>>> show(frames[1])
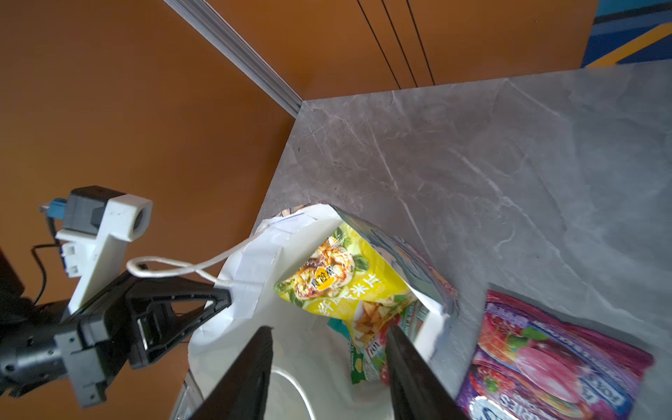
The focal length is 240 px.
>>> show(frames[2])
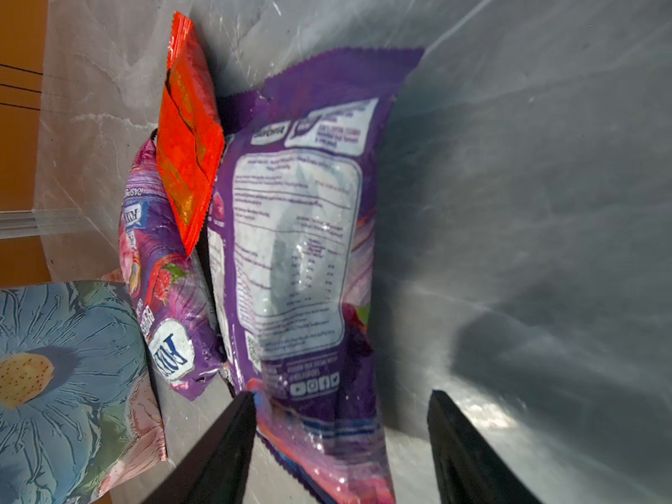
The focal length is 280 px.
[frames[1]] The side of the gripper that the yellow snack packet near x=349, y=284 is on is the right.
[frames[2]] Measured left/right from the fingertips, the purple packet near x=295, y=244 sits 0.5 inches to the left.
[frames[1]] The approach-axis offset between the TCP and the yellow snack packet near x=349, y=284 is 4.9 inches.
